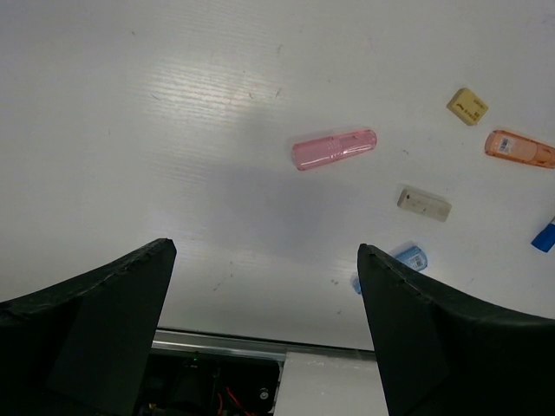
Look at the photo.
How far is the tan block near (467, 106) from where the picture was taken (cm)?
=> The camera is 33.1 cm from the tan block near (467, 106).
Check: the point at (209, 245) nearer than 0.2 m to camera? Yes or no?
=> no
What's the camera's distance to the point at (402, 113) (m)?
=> Its depth is about 0.340 m.
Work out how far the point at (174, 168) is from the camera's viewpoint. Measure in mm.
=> Maybe 338 mm.
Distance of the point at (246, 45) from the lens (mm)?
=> Its depth is about 313 mm.
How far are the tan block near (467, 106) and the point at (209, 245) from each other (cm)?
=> Roughly 29.6 cm.
